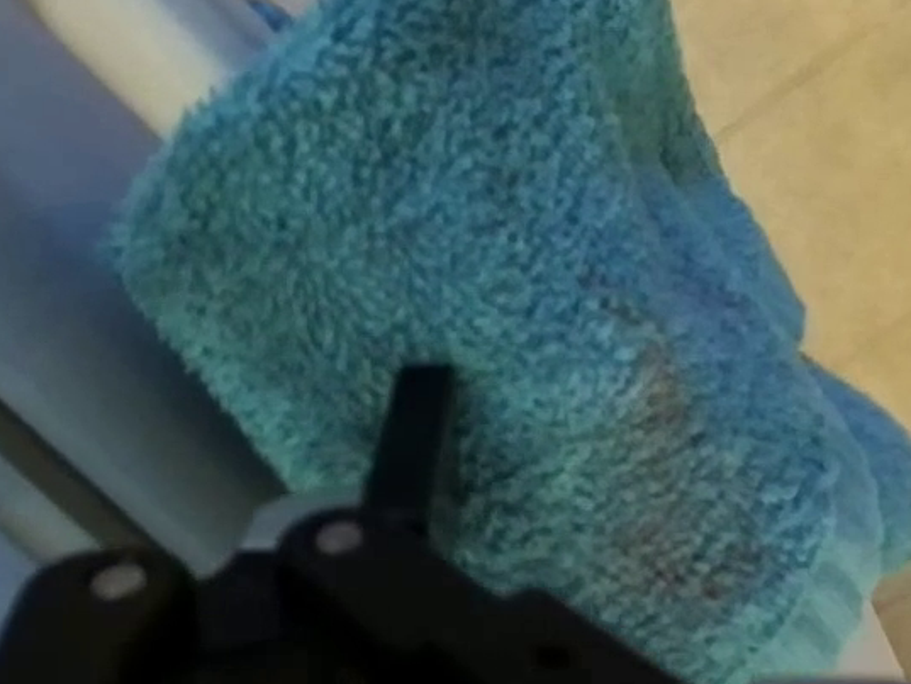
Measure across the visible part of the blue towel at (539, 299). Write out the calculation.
True size ≈ 11.1 cm
Endpoints: (304, 17), (836, 656)
Size in pixels = √((836 - 304)² + (656 - 17)²) = 831 px
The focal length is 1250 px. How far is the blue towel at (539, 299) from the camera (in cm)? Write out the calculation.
Distance = focal length · true size / size in pixels = 1250 · 11.1 / 831 = 16.7 cm
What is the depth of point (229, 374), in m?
0.159
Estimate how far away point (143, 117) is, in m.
0.156
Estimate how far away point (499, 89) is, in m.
0.166
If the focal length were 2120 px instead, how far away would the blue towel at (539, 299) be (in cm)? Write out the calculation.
Distance = focal length · true size / size in pixels = 2120 · 11.1 / 831 = 28.3 cm
